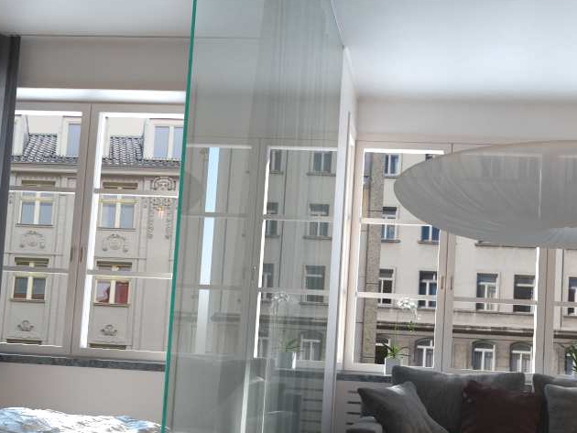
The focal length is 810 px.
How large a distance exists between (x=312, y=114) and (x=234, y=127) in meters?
1.50

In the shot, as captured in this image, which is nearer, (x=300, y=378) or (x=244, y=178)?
(x=244, y=178)

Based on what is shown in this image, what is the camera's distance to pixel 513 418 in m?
4.53

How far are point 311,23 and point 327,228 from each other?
1.23 metres

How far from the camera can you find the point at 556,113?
568 centimetres

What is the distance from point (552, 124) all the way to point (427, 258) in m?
57.3

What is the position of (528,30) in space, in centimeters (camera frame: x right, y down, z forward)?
(134, -104, 457)

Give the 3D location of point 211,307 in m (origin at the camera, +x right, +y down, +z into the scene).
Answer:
(-0.21, 0.25, 2.26)

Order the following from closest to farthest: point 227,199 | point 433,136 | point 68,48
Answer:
point 227,199, point 68,48, point 433,136

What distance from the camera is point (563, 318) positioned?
5618cm

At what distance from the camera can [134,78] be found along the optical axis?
5.22 metres

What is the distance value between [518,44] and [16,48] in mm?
3051

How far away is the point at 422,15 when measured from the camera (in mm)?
4492

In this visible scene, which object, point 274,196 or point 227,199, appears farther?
point 274,196

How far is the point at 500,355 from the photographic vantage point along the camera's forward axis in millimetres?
57878

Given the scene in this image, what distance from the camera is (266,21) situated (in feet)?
9.36

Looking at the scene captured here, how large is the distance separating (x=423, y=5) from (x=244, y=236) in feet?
7.49

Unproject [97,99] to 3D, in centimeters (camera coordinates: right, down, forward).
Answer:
(-123, -75, 544)

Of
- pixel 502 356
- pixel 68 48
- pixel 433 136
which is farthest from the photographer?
pixel 502 356

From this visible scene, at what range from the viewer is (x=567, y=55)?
16.0ft

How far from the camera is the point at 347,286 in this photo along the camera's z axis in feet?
18.7

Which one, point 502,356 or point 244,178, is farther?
point 502,356

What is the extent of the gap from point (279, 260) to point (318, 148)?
1068 mm
